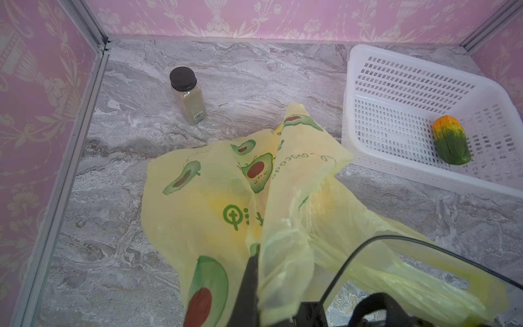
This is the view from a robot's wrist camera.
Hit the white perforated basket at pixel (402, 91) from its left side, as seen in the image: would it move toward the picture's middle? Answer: No.
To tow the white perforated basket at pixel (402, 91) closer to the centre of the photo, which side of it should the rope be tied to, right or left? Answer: Left.
